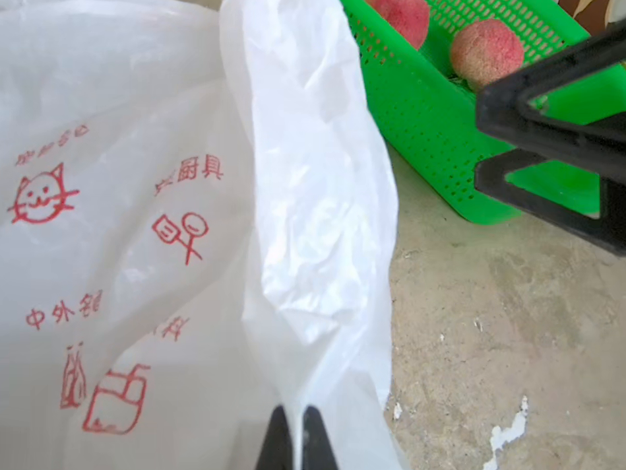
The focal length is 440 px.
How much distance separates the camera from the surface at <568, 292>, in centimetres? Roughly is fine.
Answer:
41 cm
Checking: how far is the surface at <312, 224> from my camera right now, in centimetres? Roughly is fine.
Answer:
12 cm
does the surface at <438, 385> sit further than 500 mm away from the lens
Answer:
No
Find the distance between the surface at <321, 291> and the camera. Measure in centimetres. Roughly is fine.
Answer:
11 cm
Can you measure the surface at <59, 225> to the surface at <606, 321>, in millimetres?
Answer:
441 mm
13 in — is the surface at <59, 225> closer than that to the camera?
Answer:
Yes
